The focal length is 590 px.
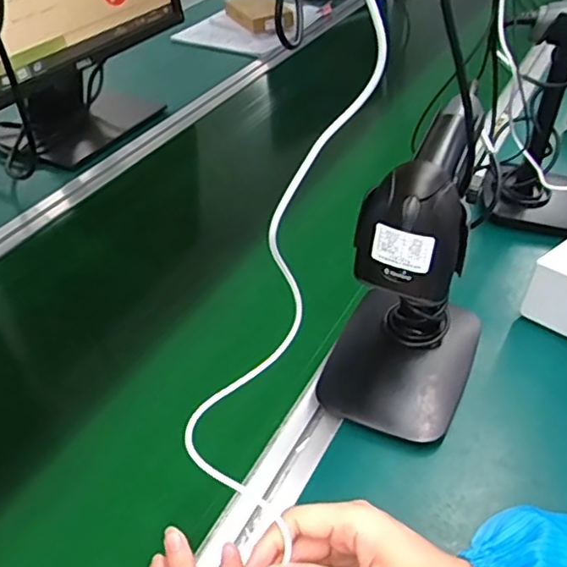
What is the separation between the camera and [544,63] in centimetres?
65.9

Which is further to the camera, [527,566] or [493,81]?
[493,81]

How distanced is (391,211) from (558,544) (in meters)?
0.23

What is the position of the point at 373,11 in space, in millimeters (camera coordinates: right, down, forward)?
(41, -124, 275)

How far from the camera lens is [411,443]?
0.48 m

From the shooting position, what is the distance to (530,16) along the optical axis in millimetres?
634

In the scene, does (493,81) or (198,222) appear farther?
(198,222)

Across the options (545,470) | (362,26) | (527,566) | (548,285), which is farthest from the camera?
(362,26)

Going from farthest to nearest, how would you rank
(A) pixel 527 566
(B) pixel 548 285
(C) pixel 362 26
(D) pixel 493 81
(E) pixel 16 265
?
(C) pixel 362 26 → (E) pixel 16 265 → (D) pixel 493 81 → (B) pixel 548 285 → (A) pixel 527 566

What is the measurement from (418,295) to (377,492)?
0.552 ft

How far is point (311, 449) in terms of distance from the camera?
498 millimetres

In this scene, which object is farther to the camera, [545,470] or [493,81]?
[493,81]

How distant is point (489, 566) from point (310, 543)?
11.0 centimetres

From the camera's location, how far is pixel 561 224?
716mm

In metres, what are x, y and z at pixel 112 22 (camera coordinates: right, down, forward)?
(-0.255, -0.391, 0.926)

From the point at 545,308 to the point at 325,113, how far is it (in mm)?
1395

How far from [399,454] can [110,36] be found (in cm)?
76.6

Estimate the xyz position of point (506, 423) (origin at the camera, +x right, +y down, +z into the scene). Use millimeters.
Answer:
(196, 123, 501)

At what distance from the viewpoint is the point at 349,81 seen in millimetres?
1771

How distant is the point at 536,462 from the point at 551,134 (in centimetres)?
41.6

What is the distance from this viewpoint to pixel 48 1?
2.704ft

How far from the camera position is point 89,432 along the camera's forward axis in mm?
628

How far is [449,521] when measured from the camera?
0.43 m
